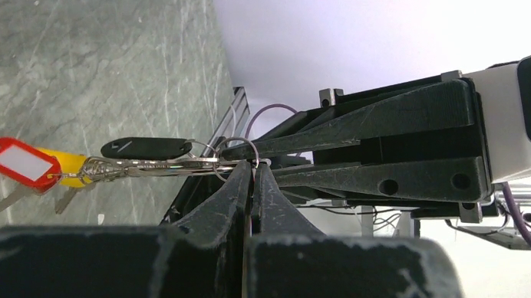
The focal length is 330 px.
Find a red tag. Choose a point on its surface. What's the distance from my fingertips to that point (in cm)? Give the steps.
Where the fingertips would meet: at (255, 168), depth ~ 14.9 cm
Red tag: at (13, 158), depth ~ 20.3 cm
Forward = object depth - fingertip depth = 20.3 - 14.9 = 5.4 cm
Right of the fingertips ~ -15.2 cm
Down from the fingertips ~ 0.1 cm
Distance = sqrt(forward**2 + right**2 + down**2) = sqrt(5.4**2 + (-15.2)**2 + 0.1**2) = 16.1 cm
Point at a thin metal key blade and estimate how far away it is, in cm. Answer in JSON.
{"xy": [22, 191], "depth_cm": 22.3}
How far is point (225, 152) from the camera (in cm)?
16.3
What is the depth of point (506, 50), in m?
0.613
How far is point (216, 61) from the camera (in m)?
0.596
